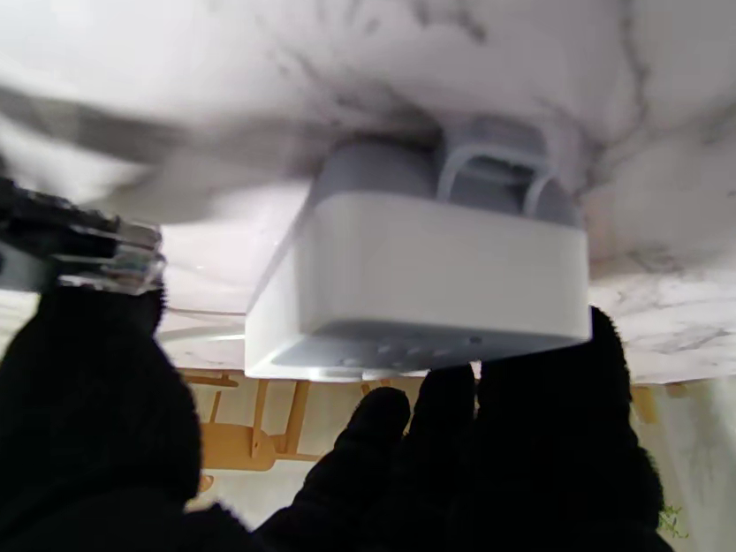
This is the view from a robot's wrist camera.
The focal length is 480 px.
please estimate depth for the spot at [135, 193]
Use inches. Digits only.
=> 3.9
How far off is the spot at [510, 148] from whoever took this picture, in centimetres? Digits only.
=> 6.8
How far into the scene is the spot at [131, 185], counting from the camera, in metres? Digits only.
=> 0.095
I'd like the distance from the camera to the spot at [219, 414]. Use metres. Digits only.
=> 0.633
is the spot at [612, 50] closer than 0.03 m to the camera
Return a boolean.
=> False
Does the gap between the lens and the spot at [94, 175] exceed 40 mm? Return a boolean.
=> True
